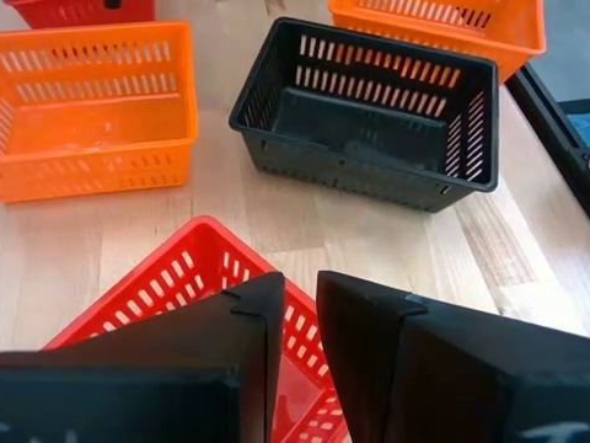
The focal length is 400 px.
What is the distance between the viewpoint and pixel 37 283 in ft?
0.78

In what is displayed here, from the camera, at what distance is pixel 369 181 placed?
10.64 inches

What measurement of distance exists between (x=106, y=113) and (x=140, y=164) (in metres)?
0.11

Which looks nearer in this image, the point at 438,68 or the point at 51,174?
the point at 51,174

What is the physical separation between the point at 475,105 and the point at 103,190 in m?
0.28

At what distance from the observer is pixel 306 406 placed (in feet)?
0.71

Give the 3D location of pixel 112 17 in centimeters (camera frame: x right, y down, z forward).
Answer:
(-15.5, -17.3, 32.6)

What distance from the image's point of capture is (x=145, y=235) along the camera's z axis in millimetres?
264

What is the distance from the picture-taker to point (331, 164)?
26.3 centimetres

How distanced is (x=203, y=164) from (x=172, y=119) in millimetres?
56

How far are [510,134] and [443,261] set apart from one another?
0.15m

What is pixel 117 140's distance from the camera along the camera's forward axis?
310mm

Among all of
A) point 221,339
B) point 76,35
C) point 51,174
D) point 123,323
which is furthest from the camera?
point 76,35

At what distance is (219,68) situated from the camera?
1.213 feet

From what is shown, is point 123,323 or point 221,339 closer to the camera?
point 221,339

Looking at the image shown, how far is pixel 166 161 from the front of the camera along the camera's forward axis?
0.25 metres

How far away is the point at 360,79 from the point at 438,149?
0.09 m

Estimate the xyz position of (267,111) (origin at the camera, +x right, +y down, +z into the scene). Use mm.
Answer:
(-22, -86, 310)

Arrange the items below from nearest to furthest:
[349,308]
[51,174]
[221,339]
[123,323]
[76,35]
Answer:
1. [221,339]
2. [349,308]
3. [123,323]
4. [51,174]
5. [76,35]

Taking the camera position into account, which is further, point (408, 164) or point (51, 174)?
point (408, 164)

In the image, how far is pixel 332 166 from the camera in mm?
266

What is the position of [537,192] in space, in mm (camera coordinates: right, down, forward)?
(186, -22, 320)

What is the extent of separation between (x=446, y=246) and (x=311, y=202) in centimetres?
9.8
